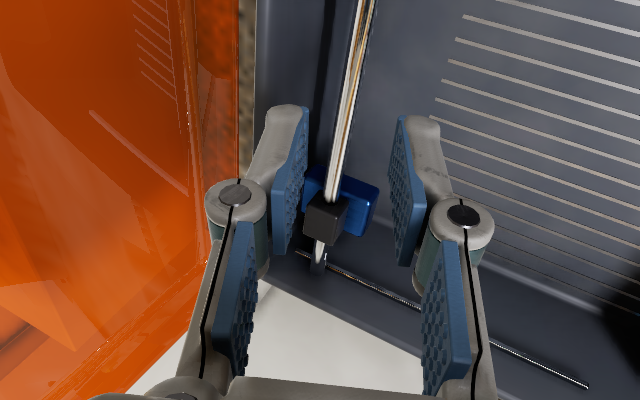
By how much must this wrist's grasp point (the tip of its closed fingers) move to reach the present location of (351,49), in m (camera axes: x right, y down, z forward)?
(0.004, -0.053, 0.046)

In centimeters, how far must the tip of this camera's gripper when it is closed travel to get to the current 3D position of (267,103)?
8.0

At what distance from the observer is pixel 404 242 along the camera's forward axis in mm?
115

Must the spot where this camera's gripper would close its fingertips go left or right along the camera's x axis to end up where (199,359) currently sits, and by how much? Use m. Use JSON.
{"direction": "left", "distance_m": 0.031}

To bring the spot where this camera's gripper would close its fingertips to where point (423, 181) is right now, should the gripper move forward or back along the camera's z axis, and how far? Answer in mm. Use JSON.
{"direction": "back", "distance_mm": 23}

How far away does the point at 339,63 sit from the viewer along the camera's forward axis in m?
0.27

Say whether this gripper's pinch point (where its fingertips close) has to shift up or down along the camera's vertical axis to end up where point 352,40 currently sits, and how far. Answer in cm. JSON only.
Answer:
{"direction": "up", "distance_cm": 5.6}

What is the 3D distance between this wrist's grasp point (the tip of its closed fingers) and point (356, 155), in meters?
0.17

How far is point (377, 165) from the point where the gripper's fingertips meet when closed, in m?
0.17

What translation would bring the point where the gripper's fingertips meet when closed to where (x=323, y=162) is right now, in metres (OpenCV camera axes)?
(-0.006, -0.017, 0.180)

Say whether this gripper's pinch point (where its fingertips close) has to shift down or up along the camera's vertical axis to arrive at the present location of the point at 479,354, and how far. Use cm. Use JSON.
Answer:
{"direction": "down", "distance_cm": 3.8}

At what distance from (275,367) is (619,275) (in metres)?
0.95

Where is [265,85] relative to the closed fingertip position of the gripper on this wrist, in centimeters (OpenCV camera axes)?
(-3.3, -4.1, 5.7)

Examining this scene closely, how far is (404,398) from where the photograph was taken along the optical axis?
0.06 m

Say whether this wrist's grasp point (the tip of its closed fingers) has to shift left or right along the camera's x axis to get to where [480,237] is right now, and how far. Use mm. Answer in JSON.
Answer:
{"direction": "right", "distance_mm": 27}

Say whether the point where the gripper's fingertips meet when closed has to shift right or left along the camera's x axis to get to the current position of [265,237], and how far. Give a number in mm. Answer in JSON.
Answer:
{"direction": "left", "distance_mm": 23}

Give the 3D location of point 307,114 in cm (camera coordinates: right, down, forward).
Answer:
(-0.4, -2.7, 13.8)

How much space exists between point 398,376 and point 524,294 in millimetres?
905

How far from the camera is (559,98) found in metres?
0.23
